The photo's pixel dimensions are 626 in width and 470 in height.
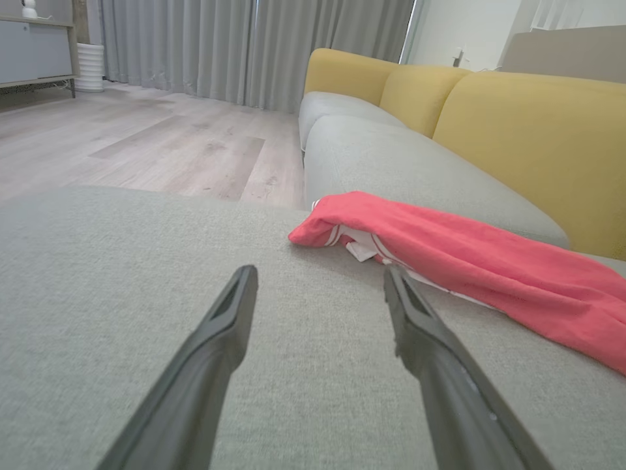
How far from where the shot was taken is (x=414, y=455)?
17.0 centimetres

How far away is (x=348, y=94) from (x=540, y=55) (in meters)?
1.522

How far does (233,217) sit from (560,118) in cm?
94.0

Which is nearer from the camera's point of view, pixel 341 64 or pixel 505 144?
pixel 505 144

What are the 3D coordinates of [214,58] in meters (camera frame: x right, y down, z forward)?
(-1.004, -1.797, 3.301)

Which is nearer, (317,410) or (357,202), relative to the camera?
(317,410)

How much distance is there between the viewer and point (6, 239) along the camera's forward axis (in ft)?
0.921

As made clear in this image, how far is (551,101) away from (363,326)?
1.020 metres

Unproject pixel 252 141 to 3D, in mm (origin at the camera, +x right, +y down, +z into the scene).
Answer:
(-412, -634, 2195)

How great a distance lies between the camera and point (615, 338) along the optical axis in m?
0.244

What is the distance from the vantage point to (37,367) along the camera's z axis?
0.179 m

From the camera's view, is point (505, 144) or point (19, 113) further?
point (19, 113)

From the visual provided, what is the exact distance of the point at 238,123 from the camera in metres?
2.637

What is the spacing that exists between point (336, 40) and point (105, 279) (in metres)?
3.653

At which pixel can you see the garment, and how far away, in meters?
(488,275), 0.277 meters

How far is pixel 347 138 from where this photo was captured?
41.16 inches

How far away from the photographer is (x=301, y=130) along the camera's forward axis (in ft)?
6.549

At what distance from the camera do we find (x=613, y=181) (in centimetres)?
66.5
